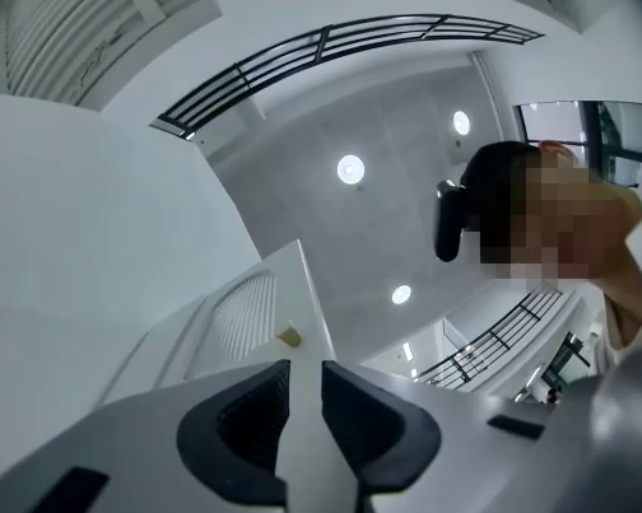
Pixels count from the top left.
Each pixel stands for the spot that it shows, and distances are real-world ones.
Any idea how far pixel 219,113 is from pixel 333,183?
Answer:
Around 3010 millimetres, point to point.
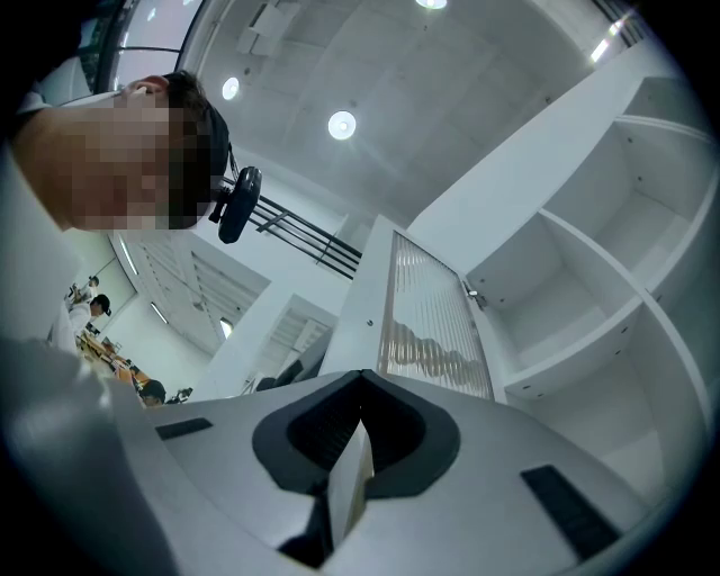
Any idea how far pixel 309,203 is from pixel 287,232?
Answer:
Around 1581 millimetres, point to point.
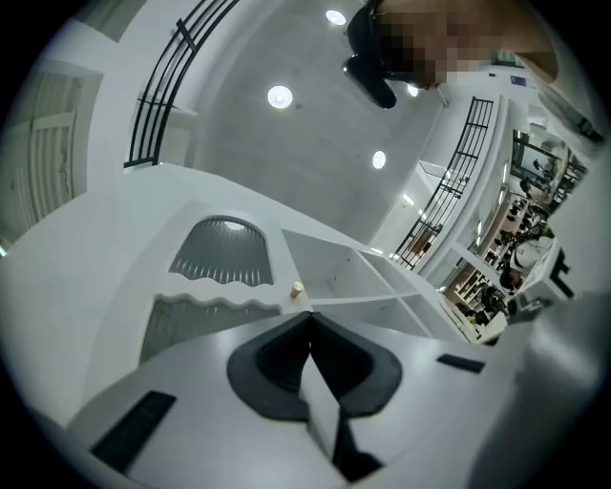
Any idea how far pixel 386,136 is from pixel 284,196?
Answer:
Around 4231 millimetres, point to point.
